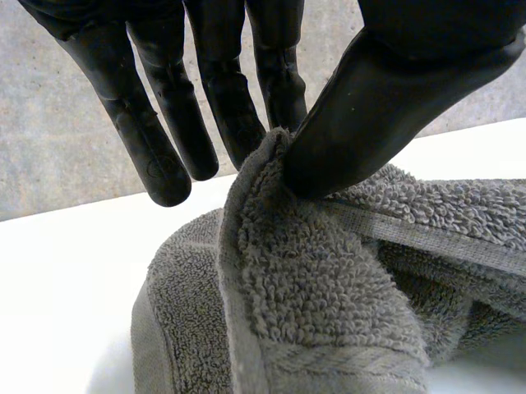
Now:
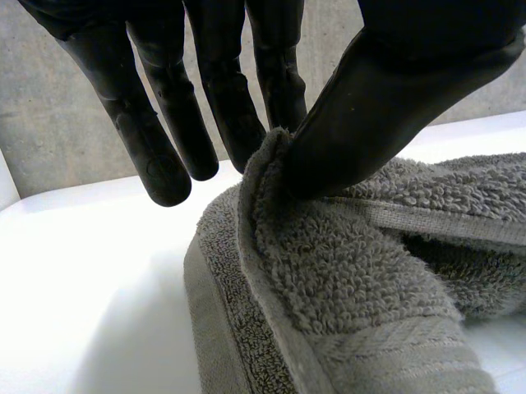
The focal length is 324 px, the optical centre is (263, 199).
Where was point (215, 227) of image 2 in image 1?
[166, 271]
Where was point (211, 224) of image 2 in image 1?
[162, 268]
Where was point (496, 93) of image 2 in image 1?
[452, 111]
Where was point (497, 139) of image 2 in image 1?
[455, 155]
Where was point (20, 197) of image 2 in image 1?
out of view
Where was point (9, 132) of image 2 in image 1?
out of view
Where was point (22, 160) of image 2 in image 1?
out of view
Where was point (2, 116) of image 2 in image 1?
out of view
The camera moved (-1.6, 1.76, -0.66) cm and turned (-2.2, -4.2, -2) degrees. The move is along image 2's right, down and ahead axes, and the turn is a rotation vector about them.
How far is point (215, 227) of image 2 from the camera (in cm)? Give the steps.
In image 1: (166, 271)
Lens distortion: small
With the camera's turn undone = (166, 271) rotated by (2.2, 4.2, 2) degrees = (190, 254)
Shift in y = 254 - 227 = 27 px
Pixels from centre = 254 - 199 = 55 px
Depth = (focal length × move down - pixels from centre × move ahead) / shift = (324 × 1.76 - 55 × (-0.66)) / 27 = (570.24 - (-36.3)) / 27 = 606.54 / 27 = 22.5 cm
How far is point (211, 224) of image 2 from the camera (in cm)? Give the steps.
In image 1: (162, 268)
Lens distortion: small
With the camera's turn undone = (162, 268) rotated by (2.2, 4.2, 2) degrees = (186, 251)
Shift in y = 251 - 224 = 27 px
Pixels from centre = 251 - 199 = 52 px
Depth = (focal length × move down - pixels from centre × move ahead) / shift = (324 × 1.76 - 52 × (-0.66)) / 27 = (570.24 - (-34.32)) / 27 = 604.56 / 27 = 22.4 cm
